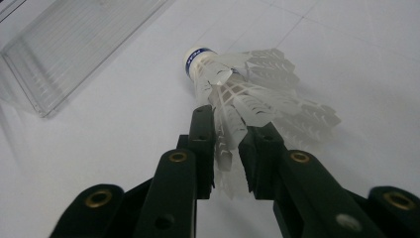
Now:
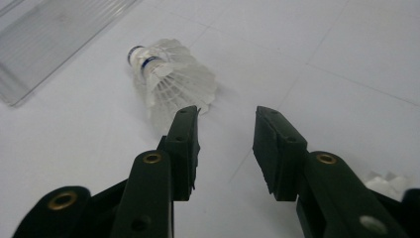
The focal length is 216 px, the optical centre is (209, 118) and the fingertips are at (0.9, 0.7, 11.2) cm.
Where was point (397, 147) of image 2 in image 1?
out of view
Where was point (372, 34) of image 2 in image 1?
out of view
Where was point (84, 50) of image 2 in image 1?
[127, 44]
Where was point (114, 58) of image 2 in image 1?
[164, 57]
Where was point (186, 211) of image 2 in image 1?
out of view
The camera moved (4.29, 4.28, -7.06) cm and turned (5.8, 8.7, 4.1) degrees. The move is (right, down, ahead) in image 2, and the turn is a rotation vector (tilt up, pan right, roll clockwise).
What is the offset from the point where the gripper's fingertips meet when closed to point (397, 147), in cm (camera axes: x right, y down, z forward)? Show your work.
Match in image 1: out of view, so can't triangulate
Depth by eye ≈ 16.2 cm
Right of the camera ≈ 14.3 cm
Down from the camera ≈ 2.2 cm
From the fingertips = (right, down, depth) − fingertips = (14.3, 2.2, 16.2) − (0.9, 0.7, 11.2) = (13.4, 1.5, 5.0) cm
Would the fingertips close on that exact spot? no
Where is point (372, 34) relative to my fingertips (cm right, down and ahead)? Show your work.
Match in image 1: out of view, so can't triangulate
Depth by eye ≈ 21.4 cm
Right of the camera ≈ 16.4 cm
Down from the camera ≈ -8.5 cm
From the fingertips = (right, down, depth) − fingertips = (16.4, -8.5, 21.4) − (0.9, 0.7, 11.2) = (15.5, -9.2, 10.2) cm
Would the fingertips close on that exact spot? no
